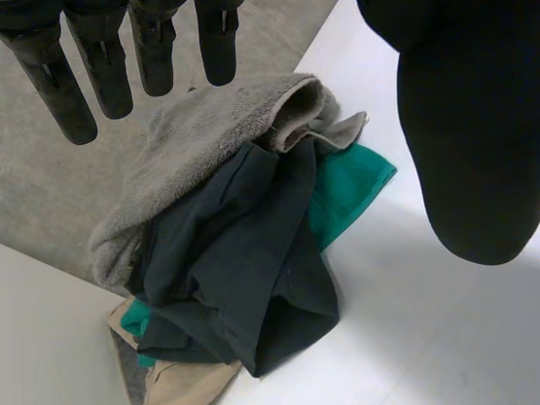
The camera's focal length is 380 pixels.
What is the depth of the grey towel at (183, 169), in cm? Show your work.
True span ~ 24.1 cm
Edge pixels: (105, 218), (322, 84)
Span in the image = sqrt((322 - 105)**2 + (218 - 84)**2) = 255 px
Distance from the camera = focal length * true span / span in the image = 380 * 24.1 / 255 = 35.9 cm
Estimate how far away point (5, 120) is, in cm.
61.4
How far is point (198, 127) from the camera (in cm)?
39.3
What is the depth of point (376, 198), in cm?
31.0
